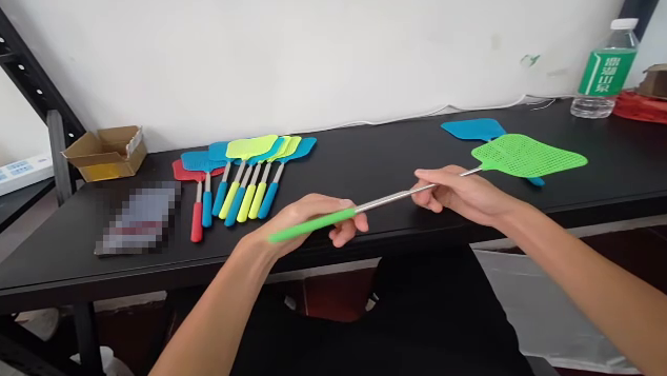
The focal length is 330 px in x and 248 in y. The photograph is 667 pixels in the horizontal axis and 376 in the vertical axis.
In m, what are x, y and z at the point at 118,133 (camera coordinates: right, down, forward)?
(-0.454, -0.150, 0.670)

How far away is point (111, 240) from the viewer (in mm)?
439

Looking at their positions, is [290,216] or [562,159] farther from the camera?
[562,159]

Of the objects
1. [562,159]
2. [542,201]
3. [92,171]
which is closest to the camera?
[562,159]

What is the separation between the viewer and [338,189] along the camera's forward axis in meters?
0.554

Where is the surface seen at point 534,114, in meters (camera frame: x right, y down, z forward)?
(0.425, -0.209, 0.707)

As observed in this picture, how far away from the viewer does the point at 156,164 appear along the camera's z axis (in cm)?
65.2

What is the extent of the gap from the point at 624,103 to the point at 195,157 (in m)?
0.834

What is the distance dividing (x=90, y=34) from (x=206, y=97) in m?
0.241

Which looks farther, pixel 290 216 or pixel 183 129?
pixel 183 129

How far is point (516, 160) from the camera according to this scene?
41.2 cm

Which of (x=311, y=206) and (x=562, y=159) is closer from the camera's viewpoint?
(x=311, y=206)

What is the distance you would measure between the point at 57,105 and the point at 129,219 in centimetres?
38.6

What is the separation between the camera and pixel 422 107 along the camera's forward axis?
716mm

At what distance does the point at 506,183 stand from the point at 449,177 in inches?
6.70

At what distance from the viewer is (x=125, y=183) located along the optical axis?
581mm

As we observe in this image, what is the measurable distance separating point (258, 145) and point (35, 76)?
432 millimetres

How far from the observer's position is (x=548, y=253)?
0.371 metres

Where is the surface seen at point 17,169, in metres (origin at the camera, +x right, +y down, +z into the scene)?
(-0.615, -0.047, 0.623)

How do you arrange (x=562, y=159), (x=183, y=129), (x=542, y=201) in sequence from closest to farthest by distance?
(x=562, y=159) → (x=542, y=201) → (x=183, y=129)

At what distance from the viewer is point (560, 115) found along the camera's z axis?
690mm

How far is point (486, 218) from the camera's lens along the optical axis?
0.417m

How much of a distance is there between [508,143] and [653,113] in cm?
39.8
